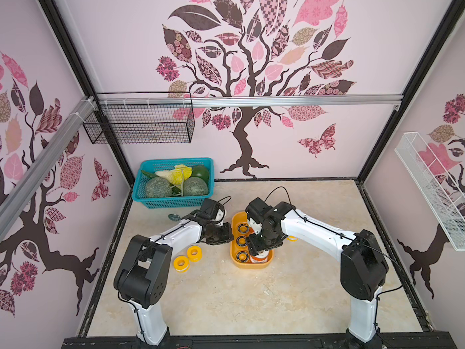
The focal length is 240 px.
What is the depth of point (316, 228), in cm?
57.4
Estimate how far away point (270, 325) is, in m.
0.807
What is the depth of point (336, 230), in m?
0.553
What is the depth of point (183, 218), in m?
0.703
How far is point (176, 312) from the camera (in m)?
0.836
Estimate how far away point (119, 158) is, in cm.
111.9
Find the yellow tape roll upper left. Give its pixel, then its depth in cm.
(195, 253), 96.2 cm
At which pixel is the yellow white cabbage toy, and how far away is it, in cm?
(176, 176), 113.1 cm
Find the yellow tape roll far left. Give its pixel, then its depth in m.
(181, 264), 0.932 m
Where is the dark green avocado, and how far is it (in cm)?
(201, 171), 115.8 cm
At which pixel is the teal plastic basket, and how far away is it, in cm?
(141, 198), 108.7 cm
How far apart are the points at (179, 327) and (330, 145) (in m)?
0.992
